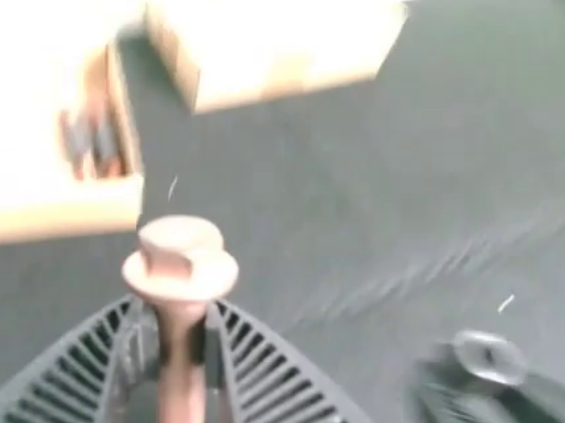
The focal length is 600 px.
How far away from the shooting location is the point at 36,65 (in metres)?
0.426

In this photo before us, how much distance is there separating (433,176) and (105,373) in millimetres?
415

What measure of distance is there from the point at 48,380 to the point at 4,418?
1.2 centimetres

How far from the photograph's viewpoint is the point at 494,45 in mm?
604

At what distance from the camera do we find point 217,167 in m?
0.445

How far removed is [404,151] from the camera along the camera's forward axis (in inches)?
19.49

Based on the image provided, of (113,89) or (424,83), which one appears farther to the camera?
(424,83)

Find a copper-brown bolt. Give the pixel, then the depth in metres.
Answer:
[180,316], 0.121 metres

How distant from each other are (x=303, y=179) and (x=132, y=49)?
0.603 feet

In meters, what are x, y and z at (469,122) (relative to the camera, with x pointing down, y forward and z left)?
(-0.076, 0.531, -0.158)

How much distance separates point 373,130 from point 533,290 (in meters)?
0.172

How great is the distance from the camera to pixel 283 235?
1.384 ft

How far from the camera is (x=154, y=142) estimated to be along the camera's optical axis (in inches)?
17.59

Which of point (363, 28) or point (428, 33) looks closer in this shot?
point (363, 28)

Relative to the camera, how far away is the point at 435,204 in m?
0.469

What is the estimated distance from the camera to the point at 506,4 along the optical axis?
0.654 meters

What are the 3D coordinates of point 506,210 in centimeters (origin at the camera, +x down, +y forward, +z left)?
(0.0, 47.9, -17.1)

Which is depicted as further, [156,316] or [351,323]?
[351,323]

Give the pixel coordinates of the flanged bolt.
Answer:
(181,421)
